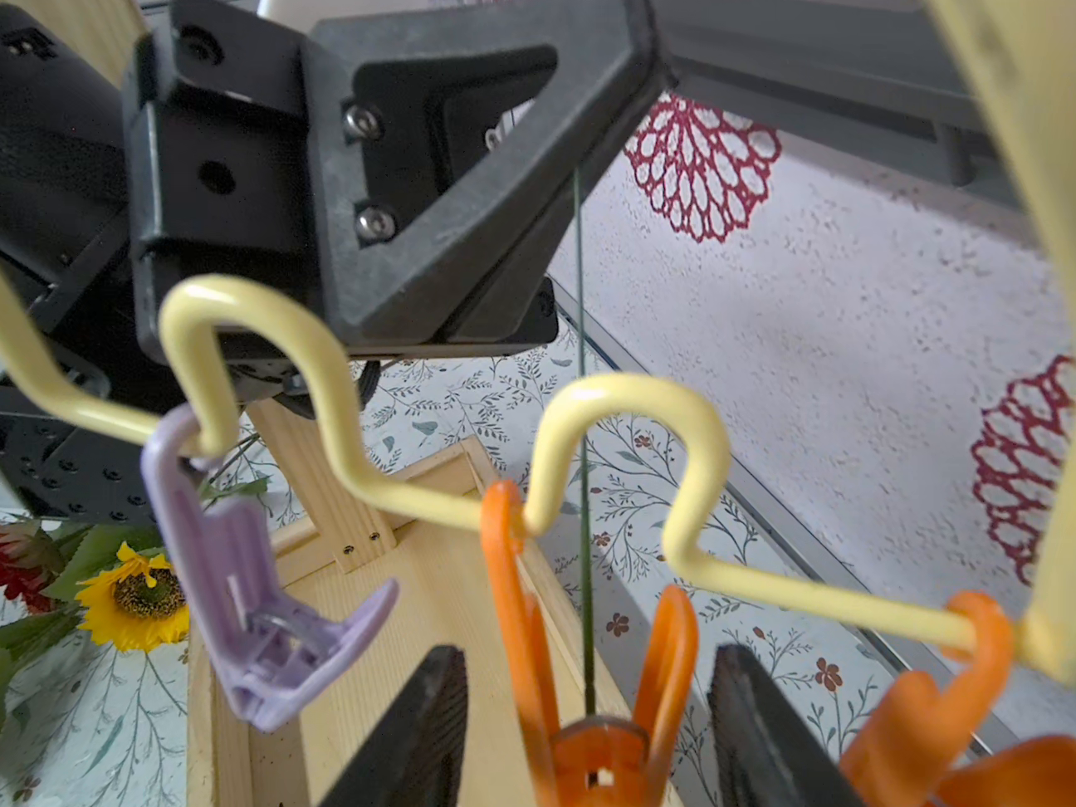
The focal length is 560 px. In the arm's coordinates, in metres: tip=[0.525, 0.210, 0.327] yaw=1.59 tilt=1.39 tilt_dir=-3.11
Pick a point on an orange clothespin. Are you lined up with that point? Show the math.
Orange clothespin: pixel (603, 760)
Spot straight below the gripper: below the image
Error right in the image ≈ 0.002 m
Error up in the image ≈ -0.010 m, after correcting for the viewing angle (in raw pixels, the point is above the landing spot)
Image right, in the arm's axes = (cos(yaw), sin(yaw)) = (cos(1.59), sin(1.59)) = (-0.019, 1.000)
Image up, in the arm's axes = (-sin(yaw), cos(yaw)) = (-1.000, -0.019)
Move = error right * image right + error up * image up = 0.002 * (-0.019, 1.000) + (-0.010) * (-1.000, -0.019) = (0.010, 0.002) m
New position = tip + move = (0.525, 0.210) + (0.010, 0.002) = (0.535, 0.212) m
Distance to move = sqrt(0.010^2 + 0.002^2) = 0.010 m
Lined up (within 0.02 m)? 0.010 < 0.02, so yes
